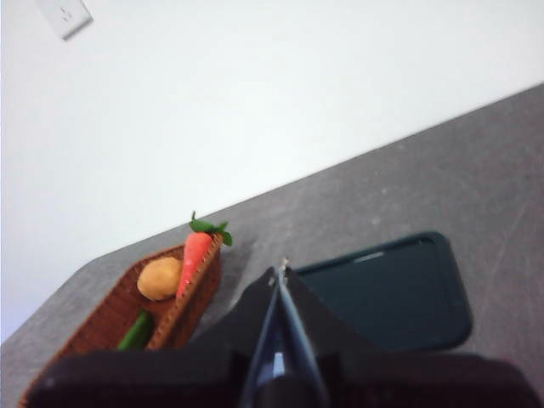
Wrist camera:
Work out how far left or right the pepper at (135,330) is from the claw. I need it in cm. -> left by 18.8 cm
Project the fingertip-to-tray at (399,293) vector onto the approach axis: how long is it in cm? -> 22.7 cm
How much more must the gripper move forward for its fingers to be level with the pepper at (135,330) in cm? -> 30.7 cm
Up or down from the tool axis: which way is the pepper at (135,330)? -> down
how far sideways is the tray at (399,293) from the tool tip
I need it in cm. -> right by 12.3 cm
